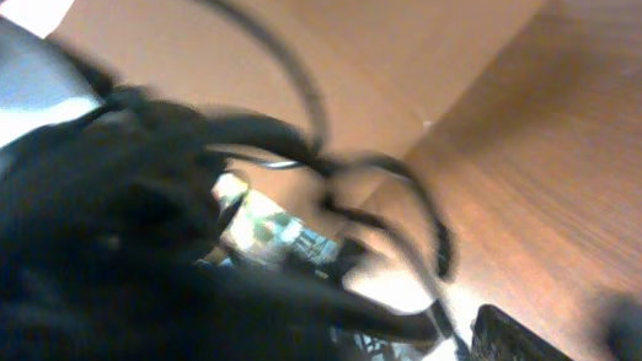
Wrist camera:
> What's the z-distance of the spot at pixel <571, 111> from the camera (cm)? No need to be exact. Number only.
62
> What's the depth to the spot at pixel <528, 130> (cm)? No need to be exact. Number only.
68
> What's the range from the camera to the spot at pixel <415, 236> (cm)? No need to be exact. Number only.
77
> which of the spot at pixel <363, 120> and the spot at pixel <640, 85> does the camera see from farther away
spot at pixel <363, 120>
> Estimate the distance that separates the spot at pixel <523, 33> and the spot at pixel <528, 130>. Report lengths in cm. No need to be exact. Number only.
33
